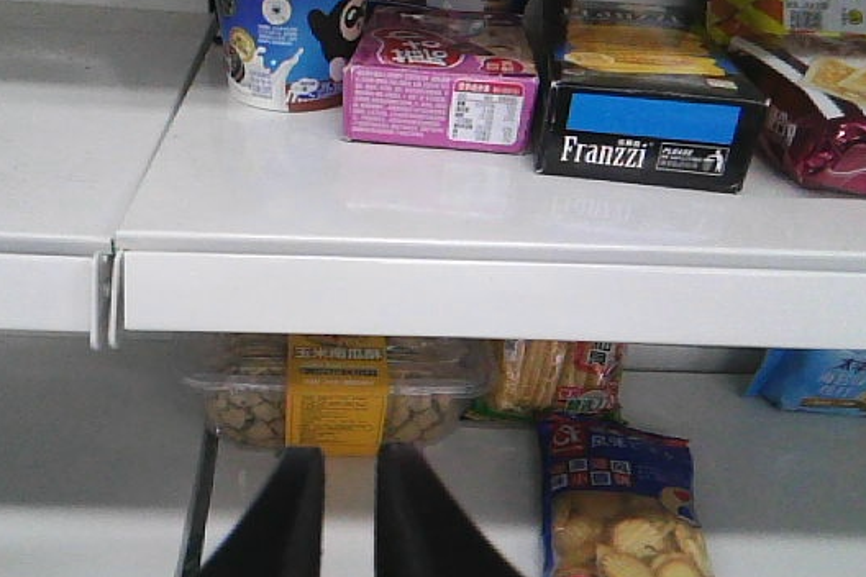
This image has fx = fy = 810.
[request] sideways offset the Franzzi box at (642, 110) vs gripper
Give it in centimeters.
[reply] right 12.1 centimeters
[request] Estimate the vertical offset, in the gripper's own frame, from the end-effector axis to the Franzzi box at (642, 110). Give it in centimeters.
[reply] up 2.5 centimeters
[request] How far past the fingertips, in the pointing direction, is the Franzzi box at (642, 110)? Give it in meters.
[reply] approx. 0.235 meters
